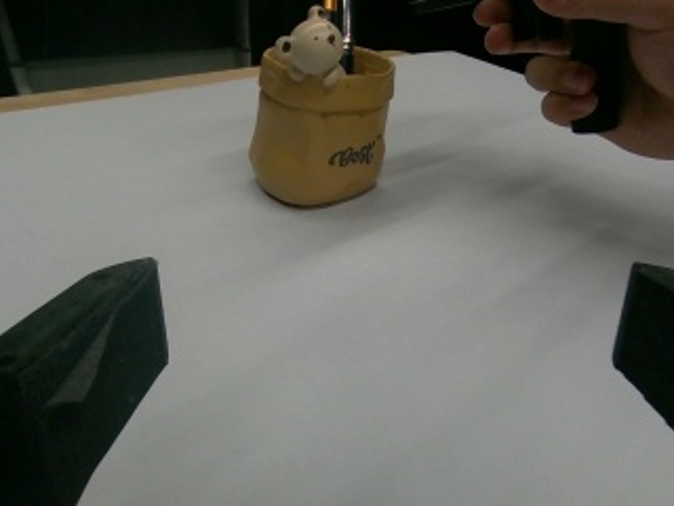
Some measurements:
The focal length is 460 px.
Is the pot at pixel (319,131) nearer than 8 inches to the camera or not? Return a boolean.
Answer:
false
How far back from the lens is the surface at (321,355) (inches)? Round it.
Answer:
7 inches from the camera.
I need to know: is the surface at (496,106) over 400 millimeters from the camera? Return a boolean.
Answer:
true
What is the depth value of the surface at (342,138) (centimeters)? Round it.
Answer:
Its depth is about 25 centimeters.
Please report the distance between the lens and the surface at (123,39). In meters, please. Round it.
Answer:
Its depth is about 1.55 meters.
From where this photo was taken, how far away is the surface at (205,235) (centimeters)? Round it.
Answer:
It's roughly 25 centimeters from the lens.
